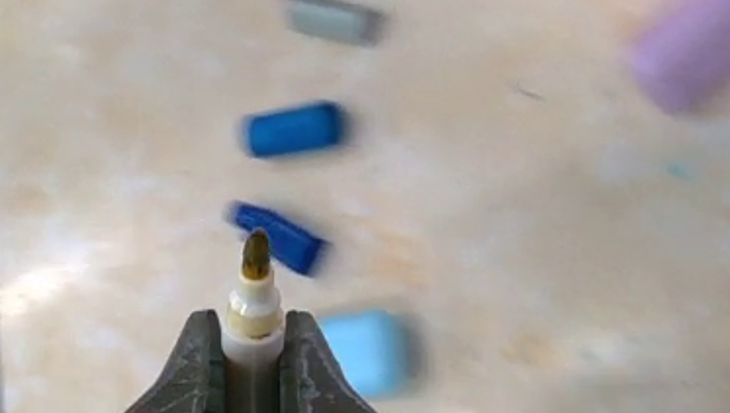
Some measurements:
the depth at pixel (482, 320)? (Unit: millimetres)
238 millimetres.
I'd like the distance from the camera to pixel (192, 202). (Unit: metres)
0.295 metres.
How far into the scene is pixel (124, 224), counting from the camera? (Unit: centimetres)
30.9 centimetres.
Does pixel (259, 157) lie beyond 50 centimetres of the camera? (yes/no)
No.
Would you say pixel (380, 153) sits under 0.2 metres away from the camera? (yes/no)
No.
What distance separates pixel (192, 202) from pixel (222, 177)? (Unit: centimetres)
1.5 centimetres.
